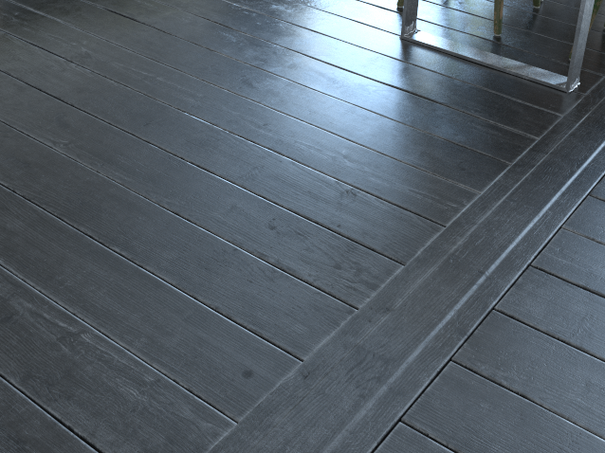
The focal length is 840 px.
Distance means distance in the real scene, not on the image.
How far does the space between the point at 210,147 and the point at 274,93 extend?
348 mm

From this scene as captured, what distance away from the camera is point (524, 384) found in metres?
1.54

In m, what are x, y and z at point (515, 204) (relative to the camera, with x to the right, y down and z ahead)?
(0.51, -0.05, 1.98)

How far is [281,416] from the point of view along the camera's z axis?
1480 millimetres

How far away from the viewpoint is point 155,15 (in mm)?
2859

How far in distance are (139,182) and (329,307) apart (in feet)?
2.03

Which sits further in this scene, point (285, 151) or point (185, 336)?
point (285, 151)

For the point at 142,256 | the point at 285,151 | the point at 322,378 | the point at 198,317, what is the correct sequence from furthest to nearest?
the point at 285,151, the point at 142,256, the point at 198,317, the point at 322,378

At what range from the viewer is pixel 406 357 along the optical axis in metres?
1.58

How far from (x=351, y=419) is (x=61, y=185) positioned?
948 mm

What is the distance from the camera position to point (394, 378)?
1548 millimetres

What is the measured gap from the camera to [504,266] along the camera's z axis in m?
1.80

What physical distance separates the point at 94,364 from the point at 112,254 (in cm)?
31

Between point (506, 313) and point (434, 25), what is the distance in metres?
1.48

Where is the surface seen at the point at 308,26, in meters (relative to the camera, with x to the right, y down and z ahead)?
(0.02, -0.69, 2.84)

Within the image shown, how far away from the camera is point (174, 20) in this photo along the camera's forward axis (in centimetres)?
283

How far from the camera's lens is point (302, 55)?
2.64m

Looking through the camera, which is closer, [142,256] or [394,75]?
[142,256]

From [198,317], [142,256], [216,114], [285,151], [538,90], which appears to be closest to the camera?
[198,317]

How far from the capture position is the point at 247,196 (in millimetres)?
1998

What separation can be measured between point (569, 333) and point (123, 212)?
0.99m

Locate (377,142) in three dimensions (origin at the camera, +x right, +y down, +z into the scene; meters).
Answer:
(0.20, -0.22, 2.21)

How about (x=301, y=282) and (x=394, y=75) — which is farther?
(x=394, y=75)
